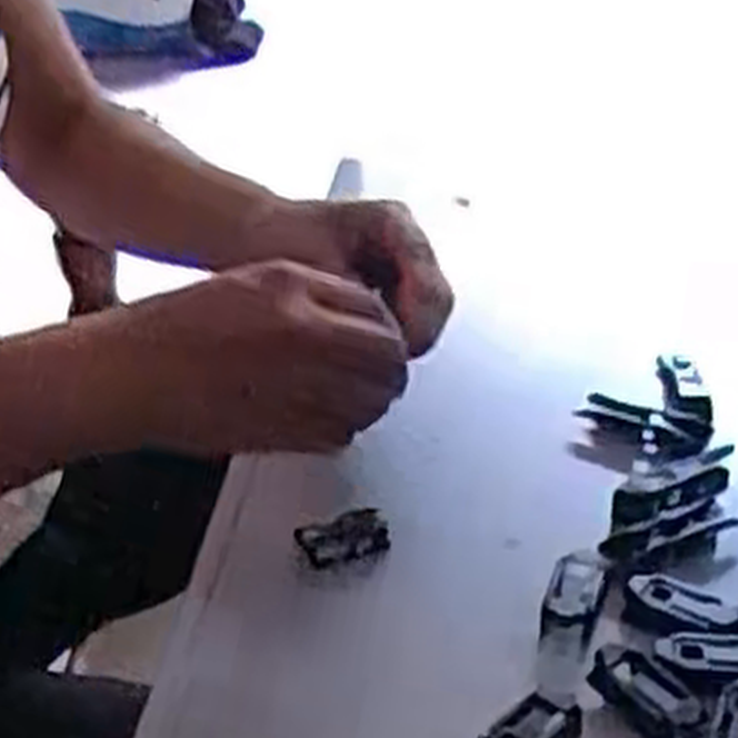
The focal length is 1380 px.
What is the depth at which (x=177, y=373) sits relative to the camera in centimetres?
53.7

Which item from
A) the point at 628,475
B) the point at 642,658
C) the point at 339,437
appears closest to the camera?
the point at 642,658

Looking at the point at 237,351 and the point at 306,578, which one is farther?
the point at 306,578

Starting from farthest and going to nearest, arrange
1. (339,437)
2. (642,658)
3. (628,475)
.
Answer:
(628,475) → (339,437) → (642,658)

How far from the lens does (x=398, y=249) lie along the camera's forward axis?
25.96 inches

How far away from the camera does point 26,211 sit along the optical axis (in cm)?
111.9

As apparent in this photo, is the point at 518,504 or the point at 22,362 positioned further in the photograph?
the point at 518,504

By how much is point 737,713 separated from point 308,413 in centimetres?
20.6

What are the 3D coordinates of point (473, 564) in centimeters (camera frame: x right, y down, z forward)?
(4.6, 8.7, 60.2)

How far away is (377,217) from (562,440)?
142mm

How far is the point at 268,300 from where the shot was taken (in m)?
0.542

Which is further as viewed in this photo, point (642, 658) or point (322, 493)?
point (322, 493)

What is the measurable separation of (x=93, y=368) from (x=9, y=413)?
3.5 cm

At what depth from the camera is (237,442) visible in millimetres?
558

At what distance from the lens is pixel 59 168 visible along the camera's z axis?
0.805m

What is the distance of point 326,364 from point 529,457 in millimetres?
154

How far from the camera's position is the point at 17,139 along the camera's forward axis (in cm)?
80.8

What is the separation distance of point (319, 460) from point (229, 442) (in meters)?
0.039

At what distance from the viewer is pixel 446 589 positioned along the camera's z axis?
597 millimetres

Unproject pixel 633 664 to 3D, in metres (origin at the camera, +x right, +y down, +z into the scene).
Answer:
(0.102, 0.114, 0.518)

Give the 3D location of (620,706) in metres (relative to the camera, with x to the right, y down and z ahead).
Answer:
(0.095, 0.128, 0.510)

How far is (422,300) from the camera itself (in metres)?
0.669

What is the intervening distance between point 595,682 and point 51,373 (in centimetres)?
23.9
